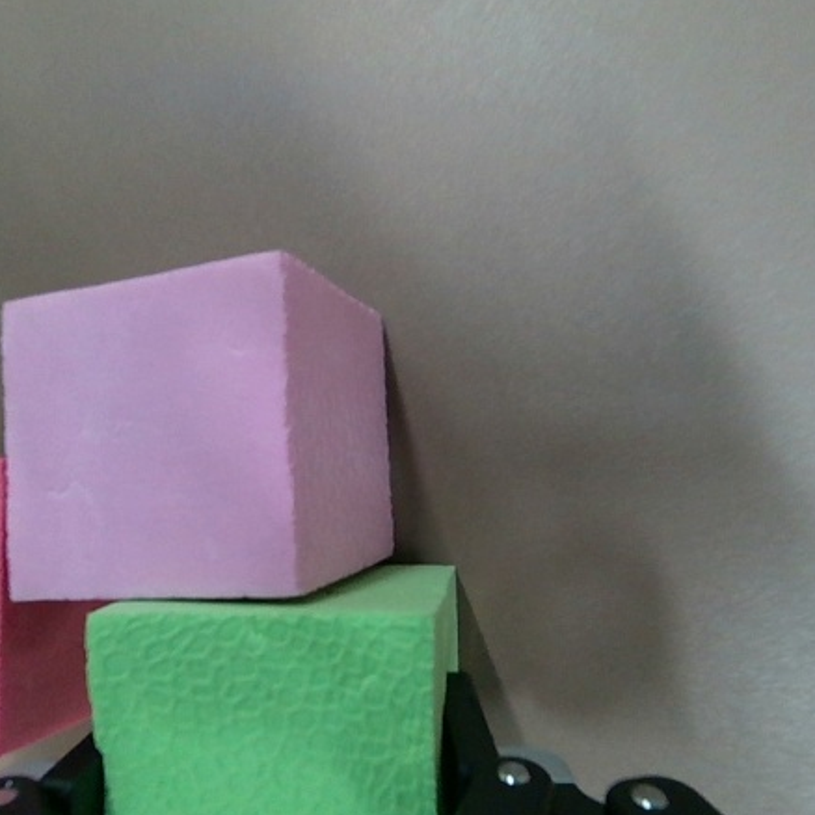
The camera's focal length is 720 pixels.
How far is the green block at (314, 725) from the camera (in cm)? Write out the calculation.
Actual size ≈ 5.7 cm
Endpoints: (95, 725), (440, 725)
Size in pixels = 440 − 95 = 345 px
Distance from the camera = focal length × actual size / size in pixels = 720 × 5.7 / 345 = 11.9 cm
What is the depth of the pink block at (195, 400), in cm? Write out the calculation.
Actual size ≈ 5.5 cm
Endpoints: (192, 268), (201, 596)
Size in pixels = √((201 − 192)² + (596 − 268)²) = 328 px
Distance from the camera = focal length × actual size / size in pixels = 720 × 5.5 / 328 = 12.1 cm
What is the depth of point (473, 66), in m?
0.172
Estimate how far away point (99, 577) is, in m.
0.125
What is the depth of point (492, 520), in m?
0.165
